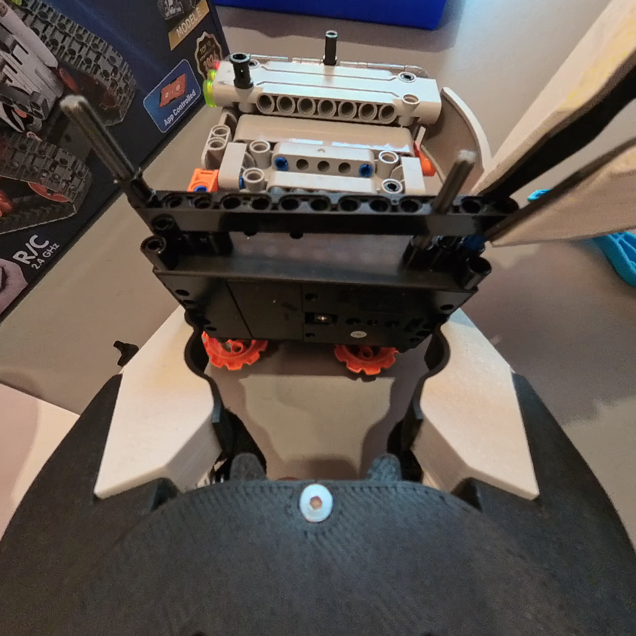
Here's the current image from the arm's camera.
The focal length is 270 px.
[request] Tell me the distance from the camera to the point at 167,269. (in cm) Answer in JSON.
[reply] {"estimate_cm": 8.2}
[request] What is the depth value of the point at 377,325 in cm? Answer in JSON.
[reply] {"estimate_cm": 11.1}
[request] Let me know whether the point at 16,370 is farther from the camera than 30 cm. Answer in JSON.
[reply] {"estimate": false}
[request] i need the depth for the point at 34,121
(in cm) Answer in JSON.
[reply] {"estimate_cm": 15.9}
